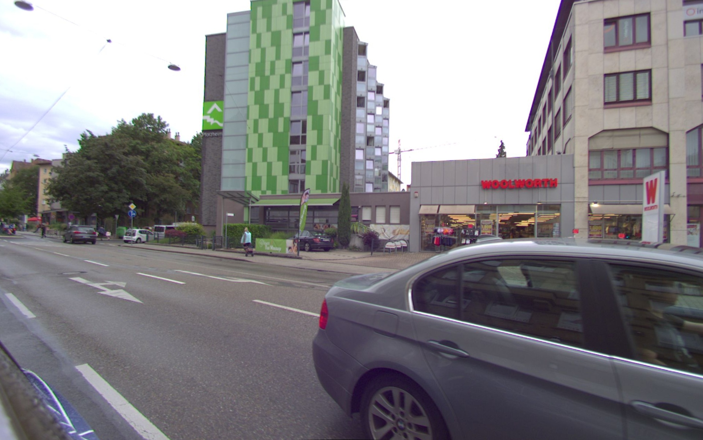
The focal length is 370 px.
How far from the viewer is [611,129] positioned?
777 inches

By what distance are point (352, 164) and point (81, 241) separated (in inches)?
984

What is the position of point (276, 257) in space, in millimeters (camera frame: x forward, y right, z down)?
(21463, -4050, 2201)

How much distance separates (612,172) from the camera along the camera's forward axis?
19.9m

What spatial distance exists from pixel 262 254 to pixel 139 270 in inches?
405

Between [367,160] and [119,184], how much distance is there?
109ft

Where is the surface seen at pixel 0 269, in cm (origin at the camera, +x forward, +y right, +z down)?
(1234, -1166, 167)

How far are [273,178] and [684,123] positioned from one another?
91.6ft

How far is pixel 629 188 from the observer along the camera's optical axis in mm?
19196

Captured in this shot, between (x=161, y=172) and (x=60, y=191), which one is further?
(x=161, y=172)

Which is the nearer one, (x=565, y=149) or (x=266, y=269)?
(x=266, y=269)

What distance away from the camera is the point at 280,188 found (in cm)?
3298

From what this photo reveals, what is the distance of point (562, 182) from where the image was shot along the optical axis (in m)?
20.4

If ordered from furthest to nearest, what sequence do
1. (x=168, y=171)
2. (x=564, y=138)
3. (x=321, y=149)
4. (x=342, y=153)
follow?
(x=168, y=171), (x=342, y=153), (x=321, y=149), (x=564, y=138)

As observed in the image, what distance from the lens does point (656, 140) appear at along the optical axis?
19003 mm

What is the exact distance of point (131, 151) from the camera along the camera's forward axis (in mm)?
56563

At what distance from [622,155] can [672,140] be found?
211 cm

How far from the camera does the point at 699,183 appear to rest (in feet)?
59.3

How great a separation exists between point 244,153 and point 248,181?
9.00ft

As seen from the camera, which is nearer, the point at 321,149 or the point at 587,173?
the point at 587,173

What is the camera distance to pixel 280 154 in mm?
33137

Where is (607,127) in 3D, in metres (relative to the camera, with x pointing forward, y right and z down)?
(19.77, 14.16, -4.80)

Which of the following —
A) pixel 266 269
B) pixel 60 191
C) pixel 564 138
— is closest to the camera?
pixel 266 269
